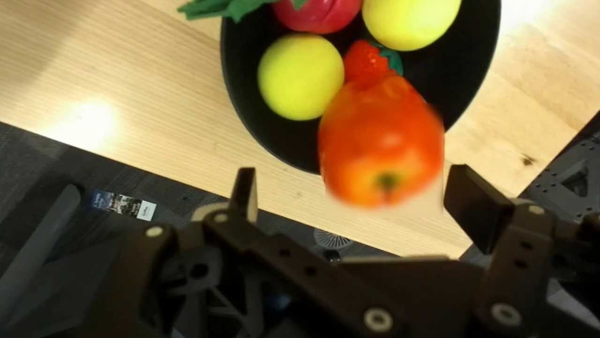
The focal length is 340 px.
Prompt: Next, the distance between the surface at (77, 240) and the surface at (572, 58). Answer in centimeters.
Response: 139.0 cm.

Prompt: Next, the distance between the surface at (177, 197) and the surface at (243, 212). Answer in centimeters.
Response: 114.7 cm.

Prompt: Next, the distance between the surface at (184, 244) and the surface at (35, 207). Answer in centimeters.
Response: 133.4 cm.

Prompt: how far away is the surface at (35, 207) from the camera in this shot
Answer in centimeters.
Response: 113.6 cm.

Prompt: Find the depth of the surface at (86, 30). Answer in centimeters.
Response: 22.7 cm.

